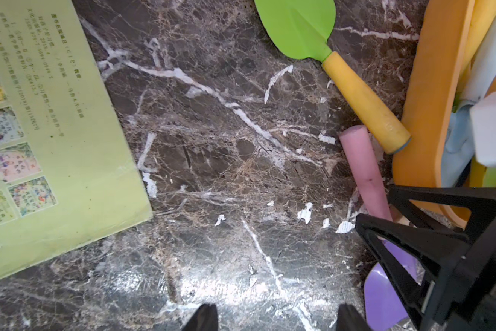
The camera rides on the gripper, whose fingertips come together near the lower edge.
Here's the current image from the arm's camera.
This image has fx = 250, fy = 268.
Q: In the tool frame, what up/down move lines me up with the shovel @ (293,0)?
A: 11.5 cm up
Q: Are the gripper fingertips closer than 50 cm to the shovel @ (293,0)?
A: yes
